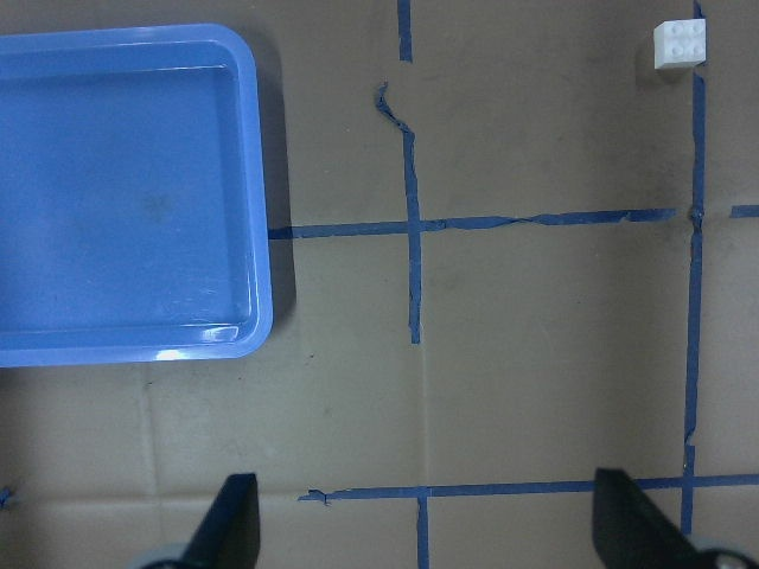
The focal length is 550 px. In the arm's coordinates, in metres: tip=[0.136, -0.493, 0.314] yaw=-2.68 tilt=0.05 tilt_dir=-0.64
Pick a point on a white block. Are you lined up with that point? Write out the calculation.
White block: at (678, 38)
Spot straight below the gripper: (405, 326)
Error right in the image ≈ 0.217 m
Error up in the image ≈ 0.225 m
Image right, in the arm's axes = (cos(yaw), sin(yaw)) = (cos(-2.68), sin(-2.68)) = (-0.895, -0.445)
Image up, in the arm's axes = (-sin(yaw), cos(yaw)) = (0.445, -0.895)
Move = error right · image right + error up · image up = 0.217 · (-0.895, -0.445) + 0.225 · (0.445, -0.895) = (-0.094, -0.298) m
Target = tip + move = (0.136, -0.493) + (-0.094, -0.298) = (0.042, -0.791) m
Length of the move = √((-0.094)² + (-0.298)²) = 0.312 m
Lined up (within 0.02 m)? 0.312 ≥ 0.02, so no
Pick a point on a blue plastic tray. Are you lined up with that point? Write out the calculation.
Blue plastic tray: at (135, 248)
Spot straight below the gripper: (405, 326)
Error right in the image ≈ -0.231 m
Error up in the image ≈ 0.074 m
Image right, in the arm's axes = (cos(yaw), sin(yaw)) = (cos(-2.68), sin(-2.68)) = (-0.895, -0.445)
Image up, in the arm's axes = (-sin(yaw), cos(yaw)) = (0.445, -0.895)
Move = error right · image right + error up · image up = -0.231 · (-0.895, -0.445) + 0.074 · (0.445, -0.895) = (0.240, 0.037) m
Target = tip + move = (0.136, -0.493) + (0.240, 0.037) = (0.376, -0.456) m
Length of the move = √(0.240² + 0.037²) = 0.243 m
Lined up (within 0.02 m)? 0.243 ≥ 0.02, so no
